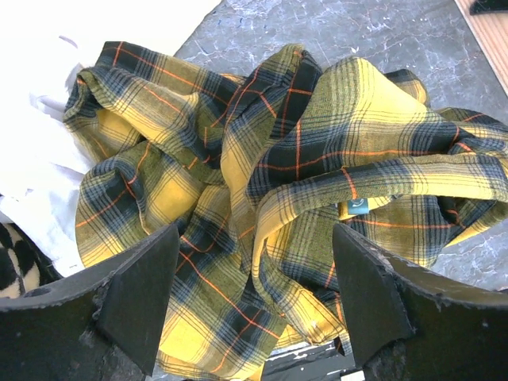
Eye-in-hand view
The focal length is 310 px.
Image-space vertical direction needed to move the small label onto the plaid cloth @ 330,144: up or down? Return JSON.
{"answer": "up"}
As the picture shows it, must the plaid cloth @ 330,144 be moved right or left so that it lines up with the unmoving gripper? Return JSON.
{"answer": "left"}
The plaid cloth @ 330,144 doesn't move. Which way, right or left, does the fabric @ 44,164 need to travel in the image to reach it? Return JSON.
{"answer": "right"}
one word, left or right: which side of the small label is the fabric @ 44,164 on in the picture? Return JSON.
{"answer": "left"}
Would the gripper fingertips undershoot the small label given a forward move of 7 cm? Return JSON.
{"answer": false}
